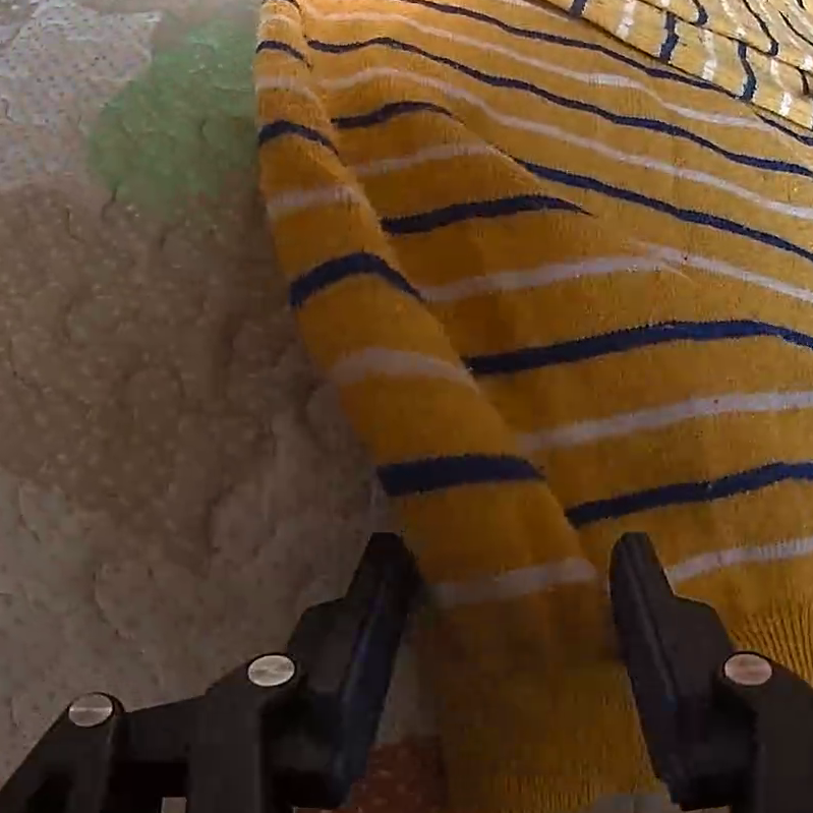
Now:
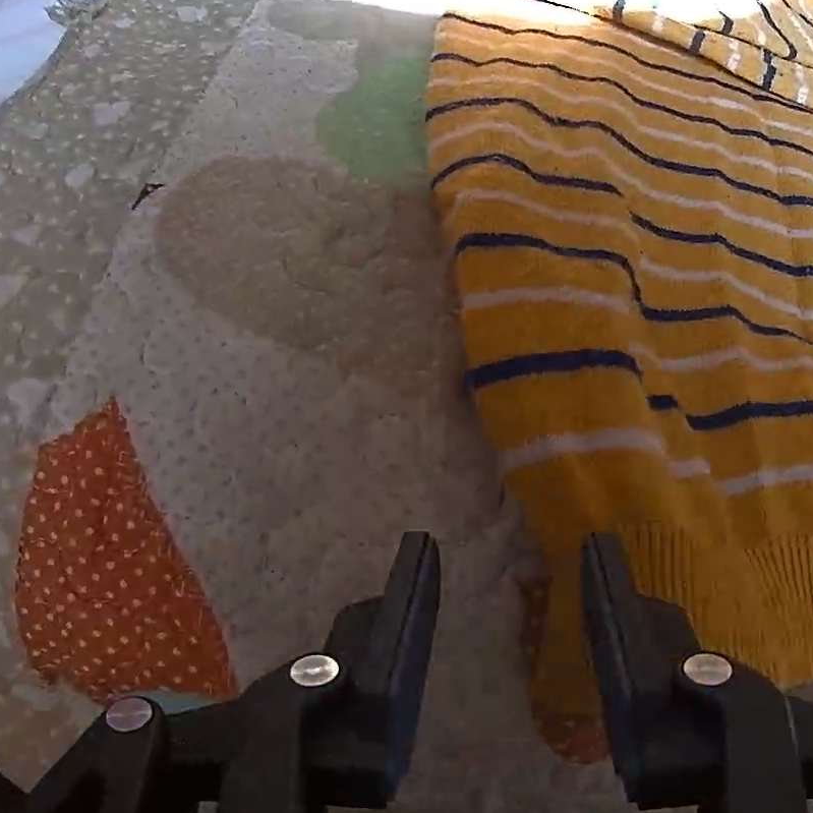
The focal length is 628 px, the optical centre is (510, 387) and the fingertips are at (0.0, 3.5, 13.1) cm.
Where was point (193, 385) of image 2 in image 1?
out of view
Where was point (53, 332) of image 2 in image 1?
out of view
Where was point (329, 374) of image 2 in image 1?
[52, 507]
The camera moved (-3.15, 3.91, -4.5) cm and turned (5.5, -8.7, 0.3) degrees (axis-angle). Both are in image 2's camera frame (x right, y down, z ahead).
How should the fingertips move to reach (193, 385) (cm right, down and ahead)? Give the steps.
Same point in image 1: out of view, so can't triangulate
Depth by eye: about 14.9 cm
Right of the camera: about -8.3 cm
Down from the camera: about -0.1 cm
From the fingertips = (right, down, depth) - fingertips = (-8.3, -0.1, 14.9) - (0.0, 3.5, 13.1) = (-8.3, -3.6, 1.8) cm
Between the fingers? no
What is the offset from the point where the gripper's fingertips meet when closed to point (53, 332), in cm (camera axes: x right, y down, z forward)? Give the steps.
Same point in image 1: out of view, so can't triangulate
Depth by eye: about 14.6 cm
Right of the camera: about -13.3 cm
Down from the camera: about -1.6 cm
From the fingertips = (right, down, depth) - fingertips = (-13.3, -1.6, 14.6) - (0.0, 3.5, 13.1) = (-13.3, -5.1, 1.5) cm
Between the fingers? no
